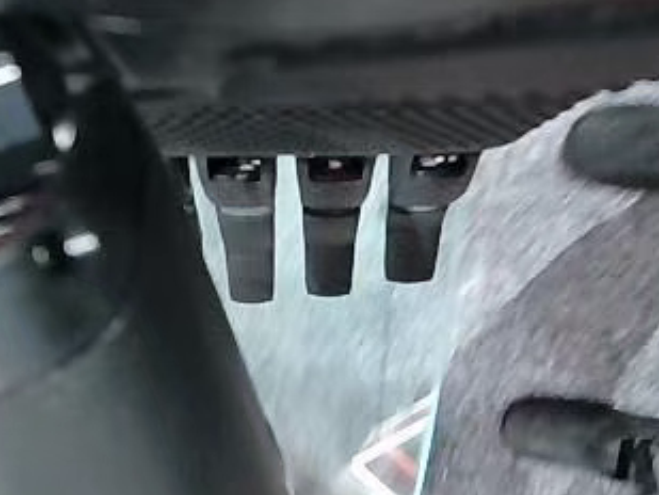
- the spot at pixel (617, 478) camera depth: 59 centimeters
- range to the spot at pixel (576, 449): 60 centimeters
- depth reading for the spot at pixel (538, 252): 62 centimeters
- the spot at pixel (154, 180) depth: 6 centimeters
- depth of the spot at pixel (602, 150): 59 centimeters
